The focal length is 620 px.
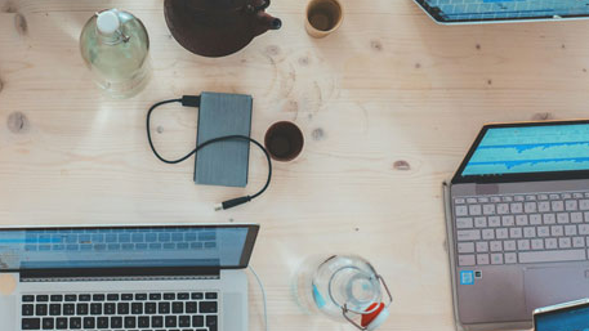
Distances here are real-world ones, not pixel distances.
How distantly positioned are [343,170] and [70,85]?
49 centimetres

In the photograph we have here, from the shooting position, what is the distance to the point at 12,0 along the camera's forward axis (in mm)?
1016

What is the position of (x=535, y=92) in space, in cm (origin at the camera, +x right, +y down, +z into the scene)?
(41, -13, 114)

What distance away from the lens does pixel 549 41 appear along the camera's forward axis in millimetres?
1156

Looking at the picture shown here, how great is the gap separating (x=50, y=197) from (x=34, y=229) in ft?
0.68

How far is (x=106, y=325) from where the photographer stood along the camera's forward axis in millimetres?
962

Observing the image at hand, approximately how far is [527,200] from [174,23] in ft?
2.12

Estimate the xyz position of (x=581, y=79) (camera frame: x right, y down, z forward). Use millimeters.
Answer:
(494, -153, 1158)

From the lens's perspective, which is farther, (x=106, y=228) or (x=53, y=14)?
(x=53, y=14)

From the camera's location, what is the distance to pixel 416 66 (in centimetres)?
112

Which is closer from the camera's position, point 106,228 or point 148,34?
point 106,228

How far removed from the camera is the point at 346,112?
1.09 meters

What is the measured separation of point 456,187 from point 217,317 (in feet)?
1.48

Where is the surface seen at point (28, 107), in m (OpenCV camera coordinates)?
(-0.45, -0.10, 1.01)

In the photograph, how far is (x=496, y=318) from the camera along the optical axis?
108 cm

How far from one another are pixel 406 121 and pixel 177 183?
408mm

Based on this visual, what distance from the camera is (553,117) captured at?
114 cm

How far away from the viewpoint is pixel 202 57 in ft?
3.45

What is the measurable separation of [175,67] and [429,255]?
1.75 feet

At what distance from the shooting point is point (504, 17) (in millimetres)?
1060
